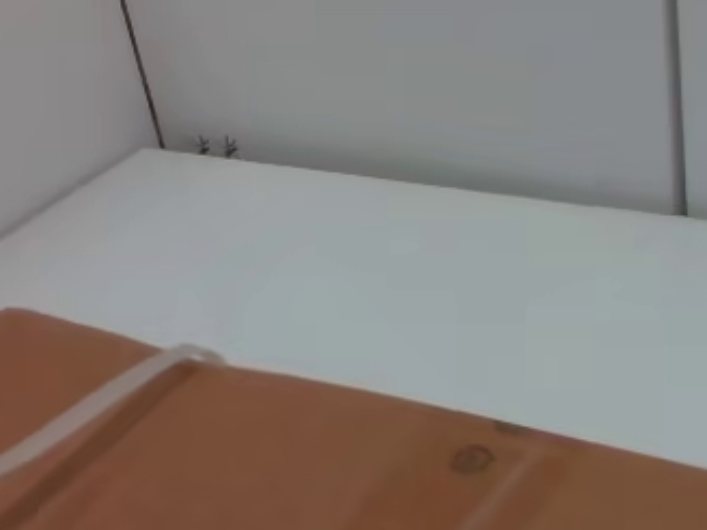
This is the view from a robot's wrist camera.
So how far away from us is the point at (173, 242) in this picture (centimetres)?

77.8 cm from the camera.

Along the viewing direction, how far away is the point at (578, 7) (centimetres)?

Roughly 68.5 cm.

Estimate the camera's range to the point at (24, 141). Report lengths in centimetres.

Somewhere near 84.9 cm.

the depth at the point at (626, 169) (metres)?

Around 0.720 m.

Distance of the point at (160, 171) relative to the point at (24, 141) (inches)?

Around 3.5 in, point to point.

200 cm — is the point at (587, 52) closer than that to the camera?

Yes.

